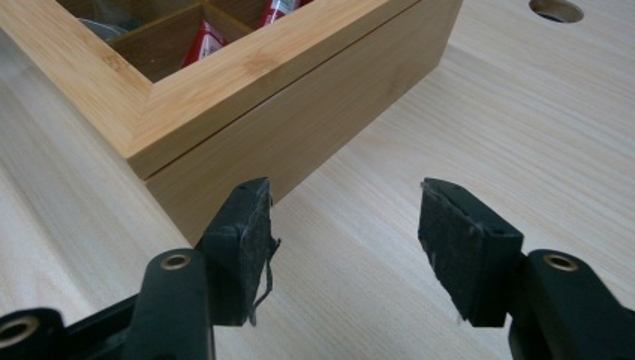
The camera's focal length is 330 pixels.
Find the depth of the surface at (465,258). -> 0.075 metres
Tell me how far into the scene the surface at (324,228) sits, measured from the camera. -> 0.179 metres
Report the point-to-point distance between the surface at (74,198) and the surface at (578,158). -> 0.314 metres
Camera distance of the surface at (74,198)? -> 0.187 metres
